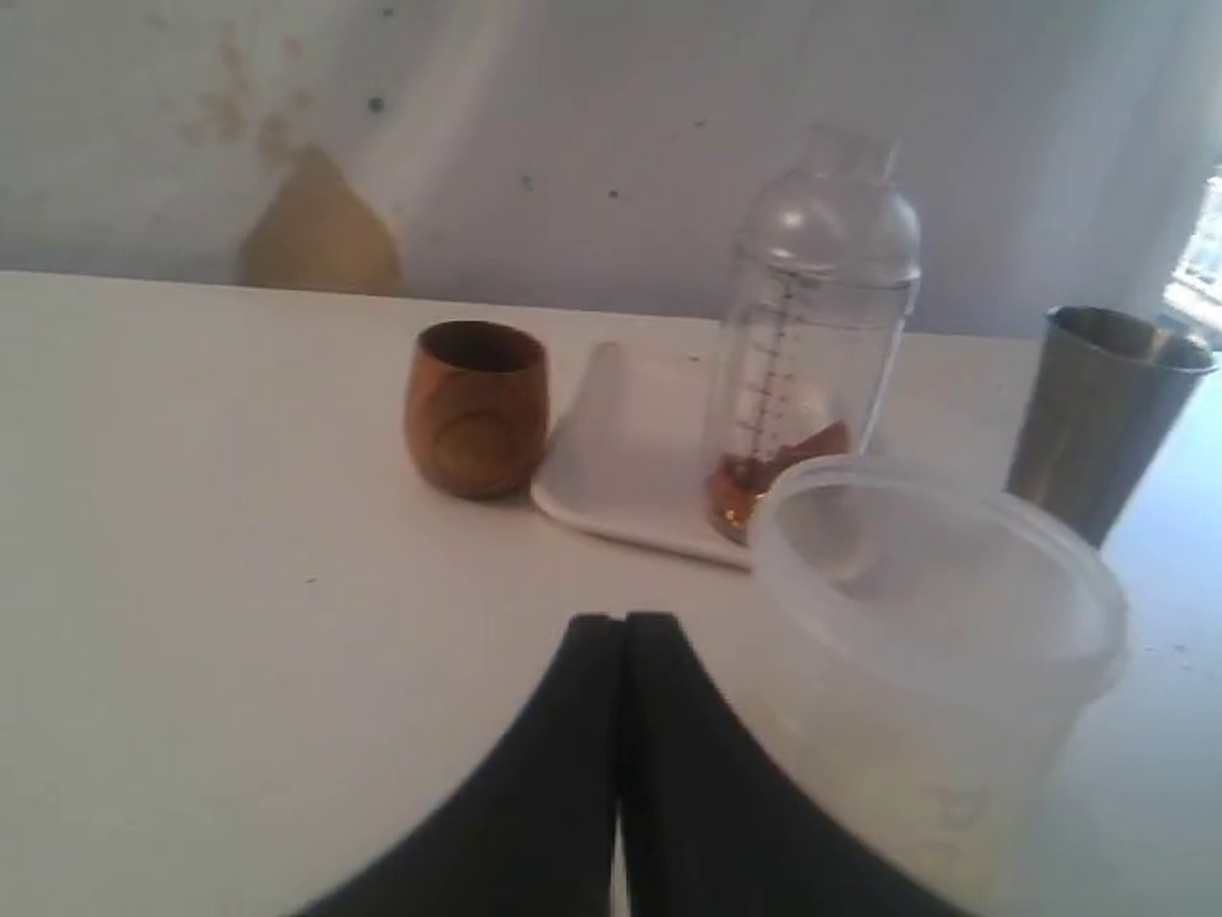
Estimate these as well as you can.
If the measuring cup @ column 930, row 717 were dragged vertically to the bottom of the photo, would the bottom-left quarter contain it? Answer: no
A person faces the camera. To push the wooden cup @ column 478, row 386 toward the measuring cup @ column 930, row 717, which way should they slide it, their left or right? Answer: left
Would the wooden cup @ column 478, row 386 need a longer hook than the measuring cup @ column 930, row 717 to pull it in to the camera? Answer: yes
